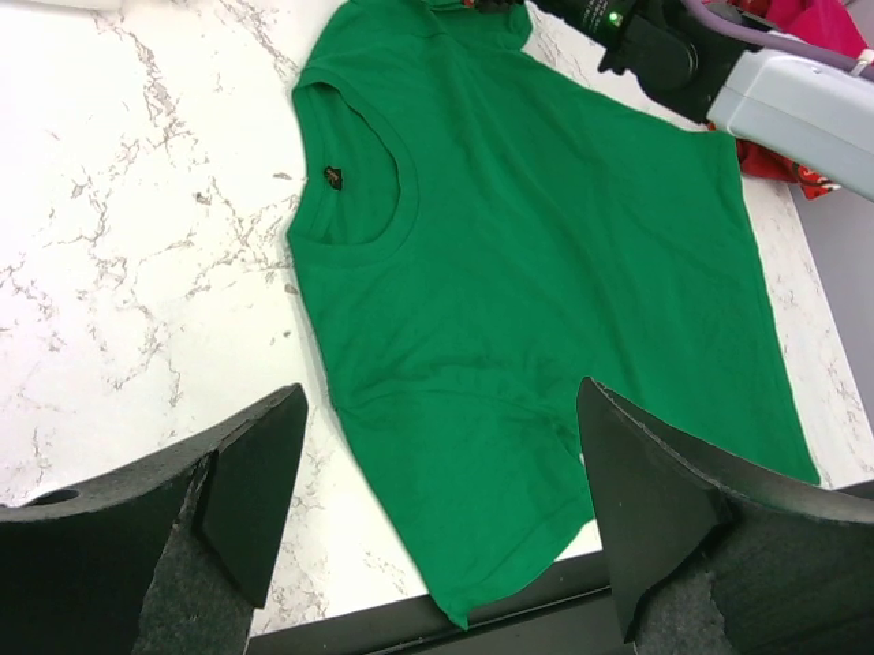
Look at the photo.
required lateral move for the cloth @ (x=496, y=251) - right
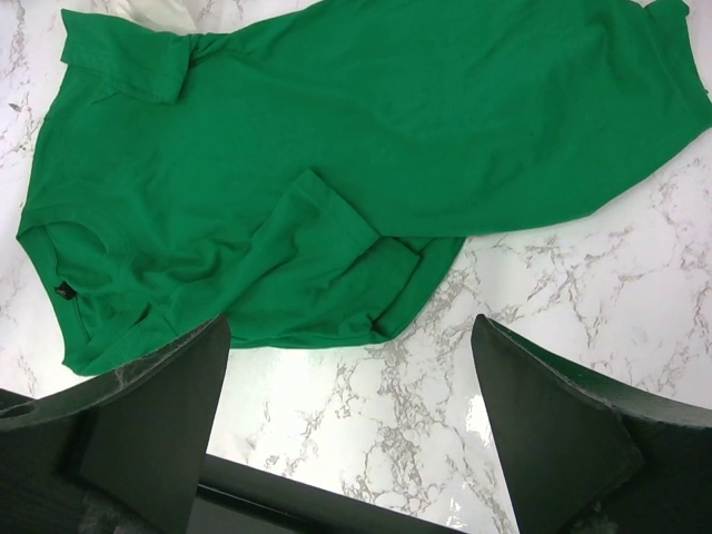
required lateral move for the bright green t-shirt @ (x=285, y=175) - left
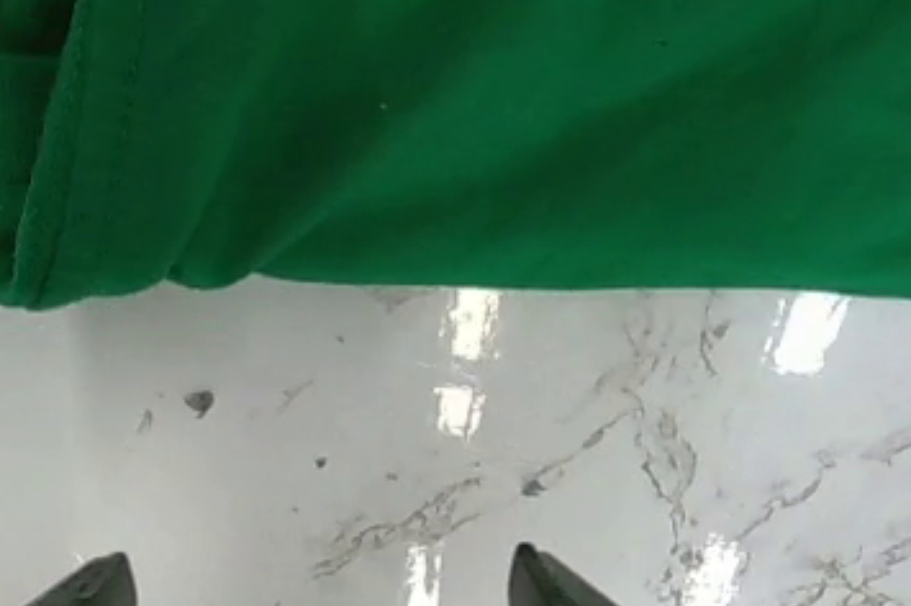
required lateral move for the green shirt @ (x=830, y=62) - right
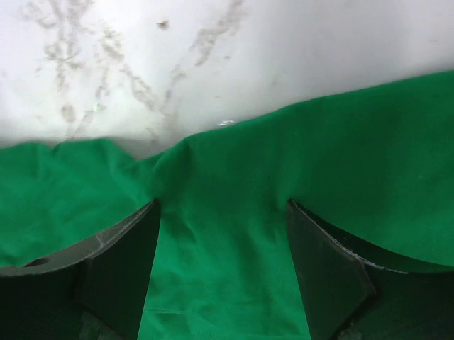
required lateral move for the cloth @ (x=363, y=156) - right
